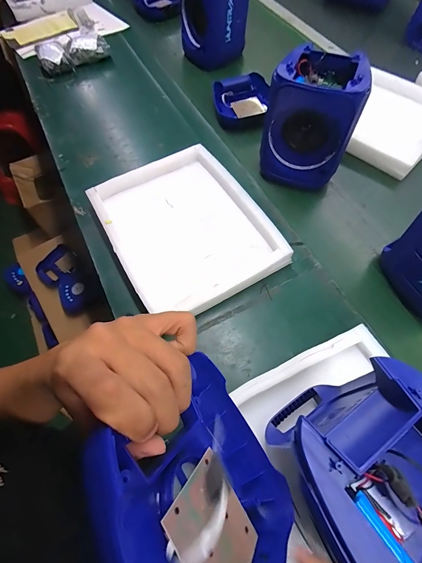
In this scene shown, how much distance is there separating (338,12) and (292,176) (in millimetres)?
960

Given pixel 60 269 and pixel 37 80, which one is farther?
pixel 60 269

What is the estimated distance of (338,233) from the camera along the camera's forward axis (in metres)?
0.634

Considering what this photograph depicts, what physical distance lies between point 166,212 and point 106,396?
0.508m

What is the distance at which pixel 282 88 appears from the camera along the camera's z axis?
53.0 cm

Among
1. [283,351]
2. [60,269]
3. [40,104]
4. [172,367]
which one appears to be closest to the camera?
[172,367]

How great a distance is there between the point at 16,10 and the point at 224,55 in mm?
811

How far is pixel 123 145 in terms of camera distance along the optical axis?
74.1cm

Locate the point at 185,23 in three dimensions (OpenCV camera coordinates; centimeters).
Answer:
(-7.7, -78.2, 88.4)

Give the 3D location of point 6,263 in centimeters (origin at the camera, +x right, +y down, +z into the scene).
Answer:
(-102.2, -8.8, 145.8)

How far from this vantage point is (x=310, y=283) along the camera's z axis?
56.6 cm

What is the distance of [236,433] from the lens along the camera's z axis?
0.277 meters

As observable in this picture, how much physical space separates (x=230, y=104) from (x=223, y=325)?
2.104 feet

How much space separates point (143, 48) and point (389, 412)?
4.249 ft

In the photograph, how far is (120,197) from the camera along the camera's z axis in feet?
2.085

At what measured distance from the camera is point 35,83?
2.779 feet

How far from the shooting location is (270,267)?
541 millimetres

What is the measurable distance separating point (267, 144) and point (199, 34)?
0.551m

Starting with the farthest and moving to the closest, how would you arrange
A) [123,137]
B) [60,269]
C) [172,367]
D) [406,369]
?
1. [60,269]
2. [123,137]
3. [406,369]
4. [172,367]

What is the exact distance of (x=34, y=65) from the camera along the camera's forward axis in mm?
906

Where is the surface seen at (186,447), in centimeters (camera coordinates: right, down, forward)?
(-1.9, 12.9, 22.6)

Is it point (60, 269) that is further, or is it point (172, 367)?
point (60, 269)

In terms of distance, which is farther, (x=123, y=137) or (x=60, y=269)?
(x=60, y=269)
